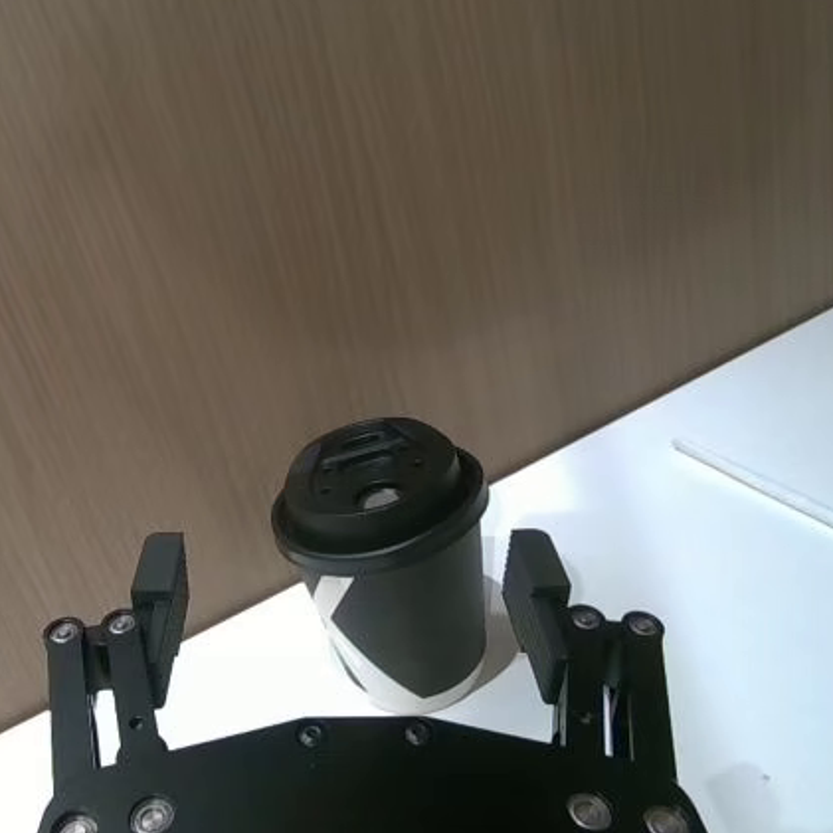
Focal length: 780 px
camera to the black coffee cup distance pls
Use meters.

0.286 m

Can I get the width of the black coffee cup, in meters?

0.079 m

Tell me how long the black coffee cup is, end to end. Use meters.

0.126 m

